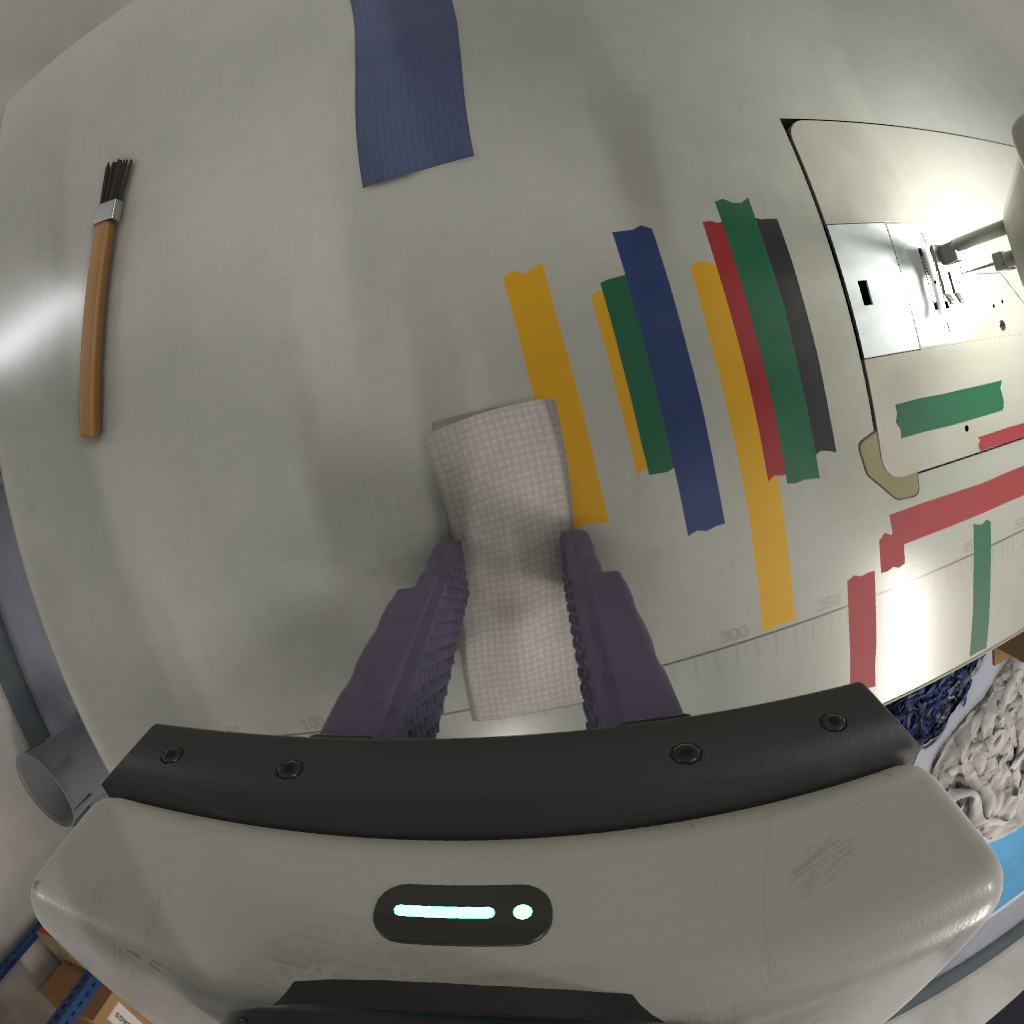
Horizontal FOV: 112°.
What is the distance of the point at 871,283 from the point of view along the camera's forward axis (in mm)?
185

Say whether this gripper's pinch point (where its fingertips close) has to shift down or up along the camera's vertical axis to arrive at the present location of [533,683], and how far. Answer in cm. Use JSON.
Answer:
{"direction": "down", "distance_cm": 5.3}

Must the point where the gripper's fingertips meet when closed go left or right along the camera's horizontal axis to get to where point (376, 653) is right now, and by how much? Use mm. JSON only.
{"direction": "left", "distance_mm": 34}

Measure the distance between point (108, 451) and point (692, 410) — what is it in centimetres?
27.7

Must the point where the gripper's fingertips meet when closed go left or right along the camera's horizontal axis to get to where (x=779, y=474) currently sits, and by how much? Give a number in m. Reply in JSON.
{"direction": "right", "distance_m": 0.112}

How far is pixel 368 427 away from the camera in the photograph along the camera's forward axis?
0.205 meters

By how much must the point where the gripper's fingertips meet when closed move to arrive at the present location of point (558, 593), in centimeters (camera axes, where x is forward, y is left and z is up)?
(0.4, -1.8, -1.3)

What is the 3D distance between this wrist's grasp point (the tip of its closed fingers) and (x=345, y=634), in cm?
8.2

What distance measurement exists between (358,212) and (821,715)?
9.05 inches

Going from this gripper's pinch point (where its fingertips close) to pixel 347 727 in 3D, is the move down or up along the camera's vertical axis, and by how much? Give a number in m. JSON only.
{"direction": "down", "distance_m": 0.022}

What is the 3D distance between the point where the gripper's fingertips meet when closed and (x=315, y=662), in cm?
10.3

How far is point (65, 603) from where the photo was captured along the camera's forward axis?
224mm

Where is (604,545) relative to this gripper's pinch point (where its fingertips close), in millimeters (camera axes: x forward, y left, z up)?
(1, -37, 7)

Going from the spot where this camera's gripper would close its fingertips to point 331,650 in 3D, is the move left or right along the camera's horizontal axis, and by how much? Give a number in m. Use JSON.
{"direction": "left", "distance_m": 0.081}

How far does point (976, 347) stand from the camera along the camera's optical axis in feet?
0.610

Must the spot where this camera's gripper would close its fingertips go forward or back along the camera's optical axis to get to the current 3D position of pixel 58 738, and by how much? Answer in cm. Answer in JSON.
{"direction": "forward", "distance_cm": 75.6}

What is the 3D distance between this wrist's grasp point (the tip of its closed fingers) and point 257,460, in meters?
0.119

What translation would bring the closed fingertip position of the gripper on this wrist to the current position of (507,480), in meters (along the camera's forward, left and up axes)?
(-0.007, 0.002, 0.033)

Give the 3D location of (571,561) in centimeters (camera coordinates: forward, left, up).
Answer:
(17.1, -2.0, -1.6)

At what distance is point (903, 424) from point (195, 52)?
42.0cm
